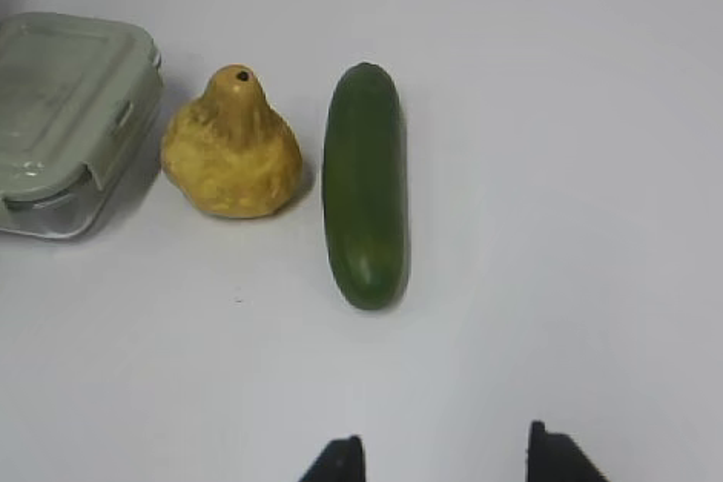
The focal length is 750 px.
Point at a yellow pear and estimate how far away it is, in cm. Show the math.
Location: (229, 151)
Edge pixels: (179, 186), (280, 118)
Apparent size = sqrt((280 - 179)**2 + (186 - 118)**2) = 122 px
Actual size ~ 6.4 cm
Depth = focal length * actual size / apparent size = 750 * 6.4 / 122 = 39.3 cm
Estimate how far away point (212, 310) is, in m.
0.40
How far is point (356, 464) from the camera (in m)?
0.11
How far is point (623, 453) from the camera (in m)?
0.36
